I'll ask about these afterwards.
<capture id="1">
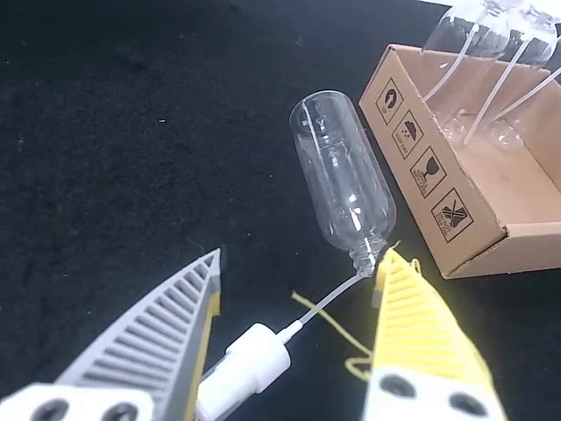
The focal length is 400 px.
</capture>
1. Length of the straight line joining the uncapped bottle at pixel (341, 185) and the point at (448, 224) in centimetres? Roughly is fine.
7 cm.
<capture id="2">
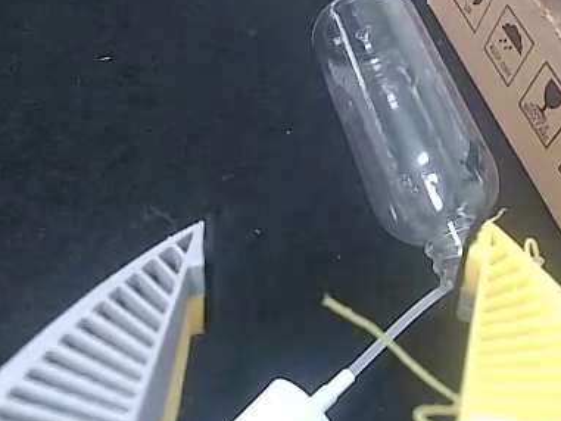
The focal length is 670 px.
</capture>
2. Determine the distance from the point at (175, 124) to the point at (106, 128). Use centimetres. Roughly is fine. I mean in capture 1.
4 cm.
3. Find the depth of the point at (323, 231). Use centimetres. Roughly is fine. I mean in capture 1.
22 cm.
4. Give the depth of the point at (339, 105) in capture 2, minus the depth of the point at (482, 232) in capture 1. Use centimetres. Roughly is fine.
4 cm.
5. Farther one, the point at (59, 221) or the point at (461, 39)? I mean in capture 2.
The point at (461, 39).
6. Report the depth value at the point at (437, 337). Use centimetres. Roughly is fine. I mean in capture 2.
20 cm.
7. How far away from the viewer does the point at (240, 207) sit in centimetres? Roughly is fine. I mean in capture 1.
22 cm.
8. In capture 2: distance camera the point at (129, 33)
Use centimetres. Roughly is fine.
25 cm.
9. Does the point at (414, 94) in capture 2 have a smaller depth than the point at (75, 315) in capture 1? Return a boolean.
False
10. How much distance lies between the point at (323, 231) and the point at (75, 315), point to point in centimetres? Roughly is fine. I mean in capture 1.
13 cm.
